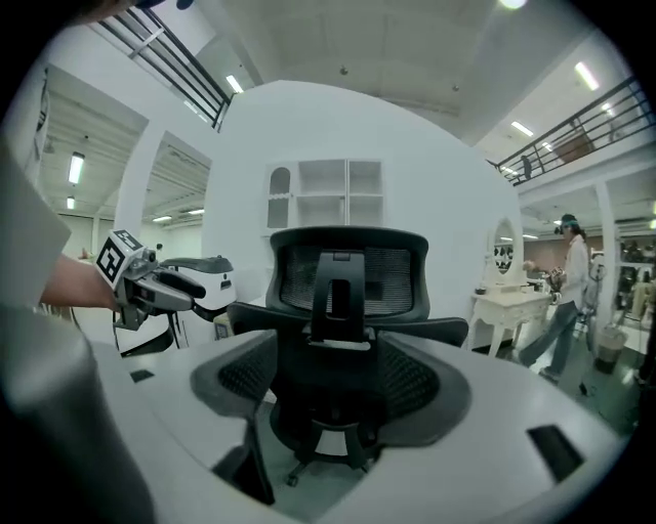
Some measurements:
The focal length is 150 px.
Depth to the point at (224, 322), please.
0.858 m

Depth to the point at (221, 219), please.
1.515 m

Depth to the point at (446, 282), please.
1.286 m

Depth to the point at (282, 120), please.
1.385 m

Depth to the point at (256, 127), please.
1.454 m

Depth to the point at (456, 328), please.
0.209 m

